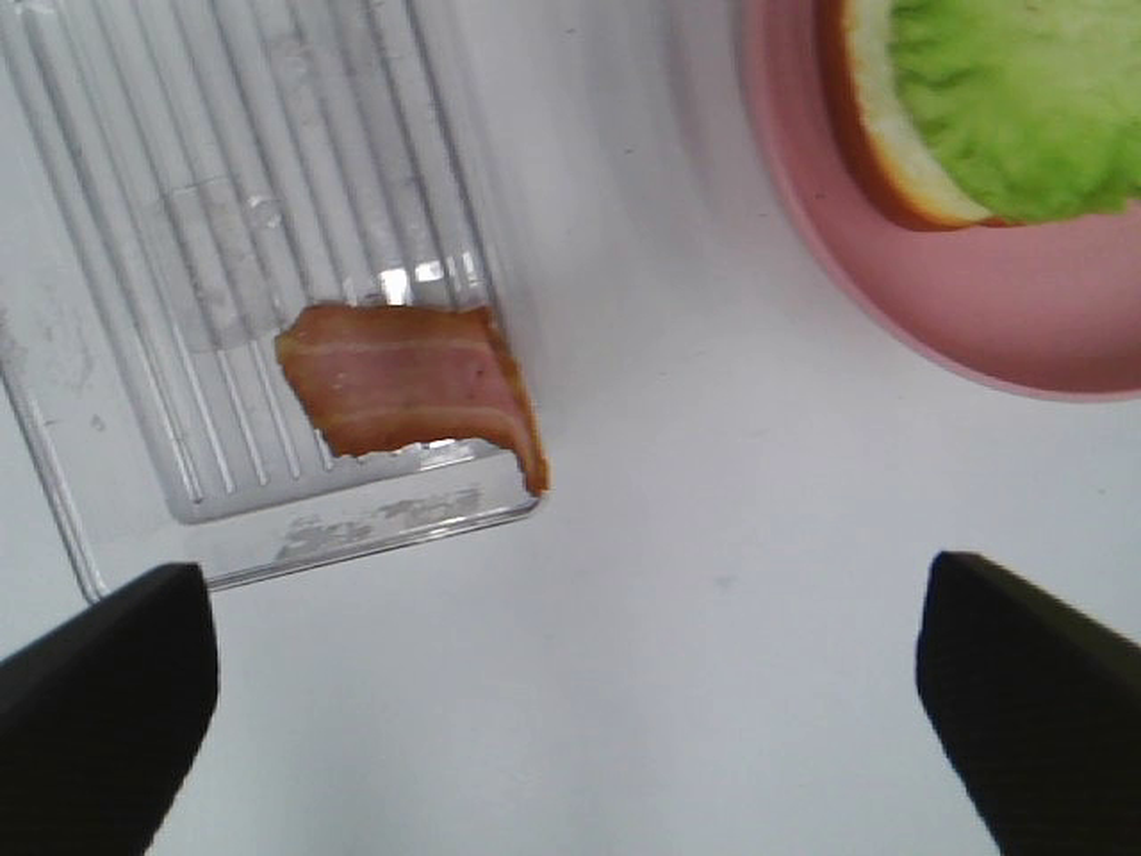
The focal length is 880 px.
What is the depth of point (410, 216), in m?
0.283
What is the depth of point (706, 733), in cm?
31.3
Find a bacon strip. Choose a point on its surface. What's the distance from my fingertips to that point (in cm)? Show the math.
Where the fingertips would meet: pixel (566, 620), depth ≈ 12.1 cm
Bacon strip: pixel (385, 378), depth ≈ 28.2 cm
Ahead = object depth - fingertip depth = 28.2 - 12.1 = 16.1 cm
Right of the fingertips ≈ -5.8 cm
Down from the fingertips ≈ -3.5 cm
Straight-line distance = sqrt(ahead^2 + right^2 + down^2) = sqrt(16.1^2 + (-5.8)^2 + (-3.5)^2) = 17.5 cm
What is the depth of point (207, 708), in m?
0.118
